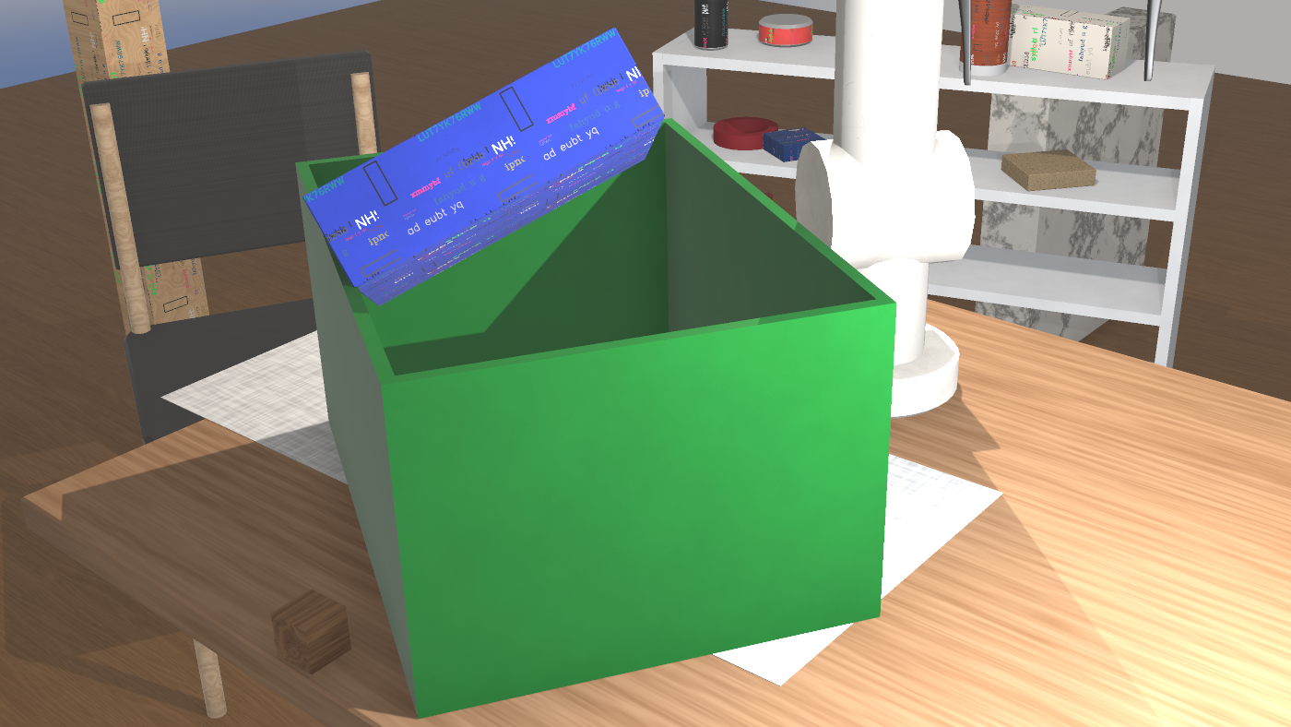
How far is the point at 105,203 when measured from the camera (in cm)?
224.9

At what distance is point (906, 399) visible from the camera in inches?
47.51

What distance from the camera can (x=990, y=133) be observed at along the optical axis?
117.37 inches

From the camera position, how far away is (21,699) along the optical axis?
7.431ft

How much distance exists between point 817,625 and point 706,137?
1.62 meters

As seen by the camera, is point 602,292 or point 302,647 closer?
point 302,647

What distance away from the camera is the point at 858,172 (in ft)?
3.78

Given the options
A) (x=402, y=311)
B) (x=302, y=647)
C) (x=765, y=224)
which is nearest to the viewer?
(x=302, y=647)

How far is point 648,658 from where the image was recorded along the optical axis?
92.8 cm

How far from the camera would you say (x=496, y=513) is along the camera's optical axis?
851 millimetres

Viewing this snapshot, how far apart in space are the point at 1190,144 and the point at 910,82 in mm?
1114

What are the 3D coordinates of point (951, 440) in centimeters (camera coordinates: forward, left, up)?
(118.3, -23.9, -6.0)

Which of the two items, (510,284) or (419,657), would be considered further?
(510,284)

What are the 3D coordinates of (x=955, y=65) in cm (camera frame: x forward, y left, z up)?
(224.7, -46.1, 44.3)

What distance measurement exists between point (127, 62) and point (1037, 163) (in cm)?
145.8

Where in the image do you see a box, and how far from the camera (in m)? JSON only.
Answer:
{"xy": [489, 169], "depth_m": 0.926}

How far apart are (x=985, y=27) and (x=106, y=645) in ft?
5.37

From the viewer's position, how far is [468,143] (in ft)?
3.04
